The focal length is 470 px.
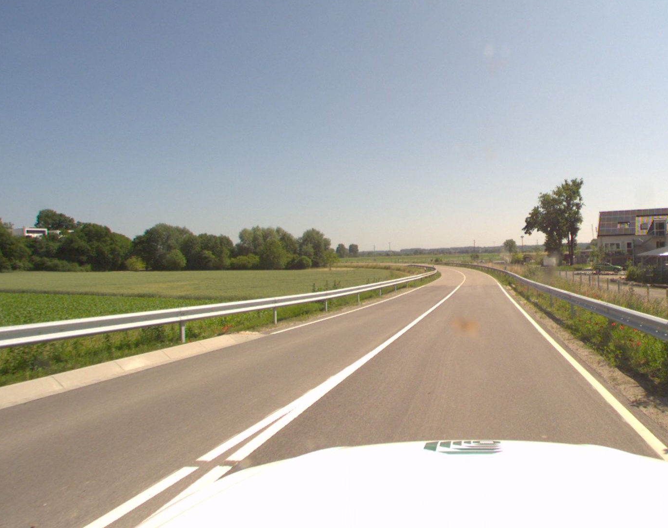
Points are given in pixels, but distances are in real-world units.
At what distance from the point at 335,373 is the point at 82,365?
4.49 m

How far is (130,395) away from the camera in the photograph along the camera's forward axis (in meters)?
6.82

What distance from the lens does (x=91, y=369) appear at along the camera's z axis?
8455mm

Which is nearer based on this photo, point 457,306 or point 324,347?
point 324,347

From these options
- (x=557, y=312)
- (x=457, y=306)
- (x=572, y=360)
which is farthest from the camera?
(x=457, y=306)

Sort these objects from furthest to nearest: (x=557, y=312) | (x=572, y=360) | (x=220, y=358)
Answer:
(x=557, y=312), (x=220, y=358), (x=572, y=360)

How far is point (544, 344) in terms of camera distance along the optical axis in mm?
8424

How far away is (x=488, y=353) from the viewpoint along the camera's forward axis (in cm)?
765

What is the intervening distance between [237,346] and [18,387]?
3.77 meters

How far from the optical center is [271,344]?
10463 mm

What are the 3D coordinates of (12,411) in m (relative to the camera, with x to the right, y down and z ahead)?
(-3.52, 1.68, 6.59)

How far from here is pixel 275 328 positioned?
14.0 metres

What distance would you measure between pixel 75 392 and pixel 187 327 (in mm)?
4977

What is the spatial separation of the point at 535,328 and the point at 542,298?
10.4 metres

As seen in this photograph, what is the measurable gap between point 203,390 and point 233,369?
1.27 m

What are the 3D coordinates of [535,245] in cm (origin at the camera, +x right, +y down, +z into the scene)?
(2669, -241, 5798)

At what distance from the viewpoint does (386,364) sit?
726 centimetres

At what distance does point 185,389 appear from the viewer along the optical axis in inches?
266

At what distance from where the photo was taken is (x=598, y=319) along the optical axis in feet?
31.9

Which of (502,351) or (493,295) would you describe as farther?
(493,295)

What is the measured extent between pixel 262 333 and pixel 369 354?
500cm

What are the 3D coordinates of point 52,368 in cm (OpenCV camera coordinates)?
(-414, 161, 870)

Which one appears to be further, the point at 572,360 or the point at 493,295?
the point at 493,295
